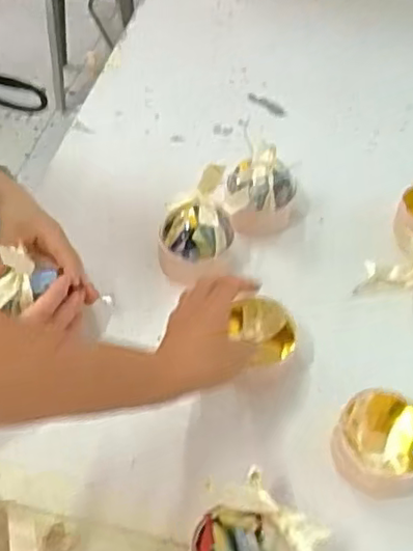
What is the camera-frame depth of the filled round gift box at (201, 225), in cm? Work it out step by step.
Edge pixels: (207, 166), (207, 275)
True size across the view ≈ 11.5 cm
Size in the image = 275 - 166 = 109 px
Focal length ≈ 650 px
Distance = focal length · true size / size in the image = 650 · 11.5 / 109 = 68.6 cm
